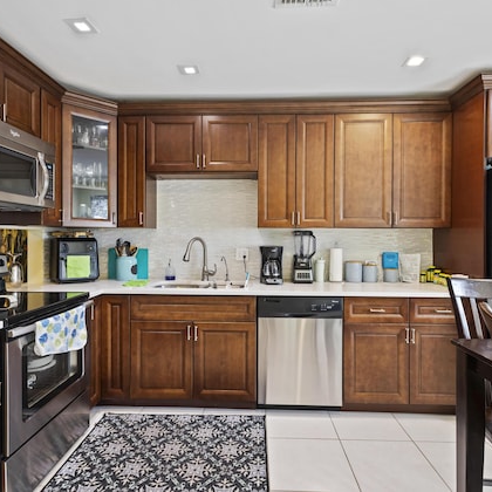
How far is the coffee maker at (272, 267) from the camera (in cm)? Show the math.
Opposite edges: (271, 245), (271, 284)
True size ≈ 32.8 cm
Apparent size = 284 − 245 = 39 px
Focal length ≈ 400 px
Depth = focal length × true size / apparent size = 400 × 32.8 / 39 = 336.4 cm
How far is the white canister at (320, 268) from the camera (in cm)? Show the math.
Opposite edges: (320, 257), (320, 282)
True size ≈ 21.0 cm
Apparent size = 282 − 257 = 25 px
Depth = focal length × true size / apparent size = 400 × 21.0 / 25 = 336.0 cm
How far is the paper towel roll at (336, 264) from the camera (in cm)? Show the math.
Opposite edges: (336, 247), (335, 282)
True size ≈ 29.4 cm
Apparent size = √((336 − 335)² + (282 − 247)²) = 35 px
Depth = focal length × true size / apparent size = 400 × 29.4 / 35 = 336.0 cm
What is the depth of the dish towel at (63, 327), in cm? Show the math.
Opposite edges: (34, 330), (86, 330)
True size ≈ 28.5 cm
Apparent size = 86 − 34 = 52 px
Depth = focal length × true size / apparent size = 400 × 28.5 / 52 = 219.2 cm
